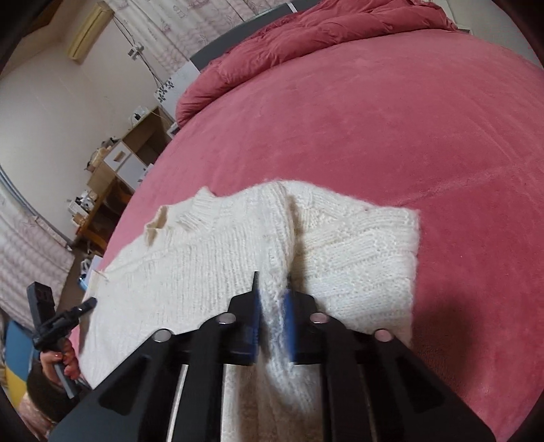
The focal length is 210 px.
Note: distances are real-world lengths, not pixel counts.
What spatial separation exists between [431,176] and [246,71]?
0.974m

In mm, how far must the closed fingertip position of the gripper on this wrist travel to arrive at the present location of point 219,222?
86

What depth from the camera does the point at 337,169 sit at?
18.3 cm

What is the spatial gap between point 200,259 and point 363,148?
0.601ft

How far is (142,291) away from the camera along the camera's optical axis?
19.7 centimetres

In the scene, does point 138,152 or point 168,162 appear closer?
point 168,162

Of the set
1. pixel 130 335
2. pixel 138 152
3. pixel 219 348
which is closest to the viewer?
pixel 219 348

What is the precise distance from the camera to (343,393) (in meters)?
0.042

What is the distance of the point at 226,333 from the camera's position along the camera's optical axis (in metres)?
0.070

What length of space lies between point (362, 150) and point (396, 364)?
184 millimetres

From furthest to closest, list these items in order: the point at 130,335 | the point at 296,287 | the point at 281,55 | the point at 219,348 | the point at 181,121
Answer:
the point at 181,121, the point at 281,55, the point at 130,335, the point at 296,287, the point at 219,348

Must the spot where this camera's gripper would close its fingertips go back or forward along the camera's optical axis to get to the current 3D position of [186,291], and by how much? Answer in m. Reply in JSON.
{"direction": "forward", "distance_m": 0.028}

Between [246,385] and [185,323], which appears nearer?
[246,385]

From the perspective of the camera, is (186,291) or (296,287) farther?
(186,291)

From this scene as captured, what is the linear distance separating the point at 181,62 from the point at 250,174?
6.339 ft

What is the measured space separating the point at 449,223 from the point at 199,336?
0.156 meters

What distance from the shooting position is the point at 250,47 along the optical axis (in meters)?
0.793

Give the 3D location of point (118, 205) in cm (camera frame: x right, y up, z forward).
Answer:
(-131.7, 18.4, 142.9)

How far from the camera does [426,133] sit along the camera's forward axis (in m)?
0.149

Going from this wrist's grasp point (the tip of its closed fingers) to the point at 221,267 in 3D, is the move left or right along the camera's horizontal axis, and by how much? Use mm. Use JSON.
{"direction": "left", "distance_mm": 40}

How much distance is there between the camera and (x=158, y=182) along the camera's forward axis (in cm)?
47.8

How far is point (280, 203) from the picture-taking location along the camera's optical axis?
0.150 m

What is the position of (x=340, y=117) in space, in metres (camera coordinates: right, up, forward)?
(0.086, 0.139, 0.232)

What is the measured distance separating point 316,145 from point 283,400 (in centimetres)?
23.3

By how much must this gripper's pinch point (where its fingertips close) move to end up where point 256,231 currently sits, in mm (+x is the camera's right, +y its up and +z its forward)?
(-13, 33, 22)

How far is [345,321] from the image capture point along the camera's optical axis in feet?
0.312

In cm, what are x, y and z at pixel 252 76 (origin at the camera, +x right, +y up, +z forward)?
(-9.3, 70.0, 79.0)
